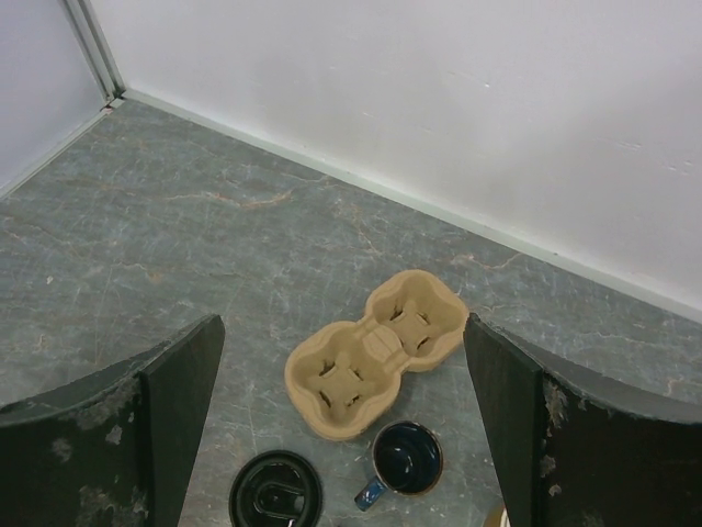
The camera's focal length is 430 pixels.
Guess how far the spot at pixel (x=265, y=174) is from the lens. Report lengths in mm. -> ~651 mm.
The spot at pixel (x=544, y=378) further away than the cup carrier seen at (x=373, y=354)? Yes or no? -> No.
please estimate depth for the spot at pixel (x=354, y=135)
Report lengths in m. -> ~0.62 m.
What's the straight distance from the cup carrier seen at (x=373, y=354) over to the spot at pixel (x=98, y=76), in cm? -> ~68 cm.
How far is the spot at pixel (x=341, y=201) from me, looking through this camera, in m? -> ~0.63 m.
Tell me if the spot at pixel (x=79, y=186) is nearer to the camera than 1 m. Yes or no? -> Yes.
